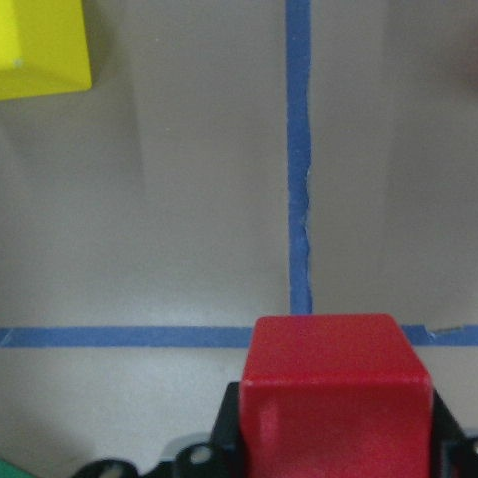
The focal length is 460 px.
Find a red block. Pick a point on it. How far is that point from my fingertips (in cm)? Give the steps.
Where the fingertips would meet: at (328, 408), depth ~ 16.0 cm
Red block: at (337, 392), depth ~ 11.6 cm
Forward = object depth - fingertip depth = 11.6 - 16.0 = -4.4 cm
Right of the fingertips ~ -0.1 cm
Down from the fingertips ~ -2.0 cm
Total distance = sqrt(forward**2 + right**2 + down**2) = sqrt((-4.4)**2 + (-0.1)**2 + (-2.0)**2) = 4.8 cm
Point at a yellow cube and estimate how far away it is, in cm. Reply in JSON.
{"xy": [29, 42], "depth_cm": 15.0}
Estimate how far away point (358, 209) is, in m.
0.195
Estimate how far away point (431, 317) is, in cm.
20.0
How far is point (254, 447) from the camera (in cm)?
11.9
